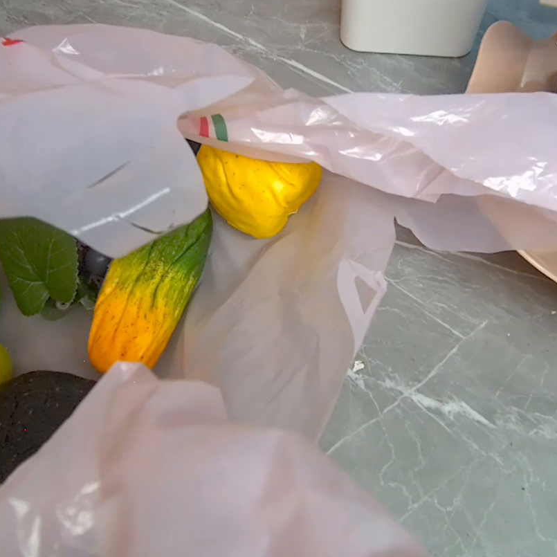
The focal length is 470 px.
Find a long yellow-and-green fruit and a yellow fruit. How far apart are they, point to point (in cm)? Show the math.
Long yellow-and-green fruit: pixel (149, 285), depth ≈ 26.2 cm
Yellow fruit: pixel (260, 193), depth ≈ 27.7 cm
Offset in the image plane ≈ 7.9 cm
Depth offset = 27.7 - 26.2 = 1.5 cm
Distance = √(offset in the image plane² + depth offset²) = √(7.9² + 1.5²) = 8.0 cm
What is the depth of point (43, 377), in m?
0.24
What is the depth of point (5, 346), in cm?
28.7
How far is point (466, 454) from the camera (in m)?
0.27
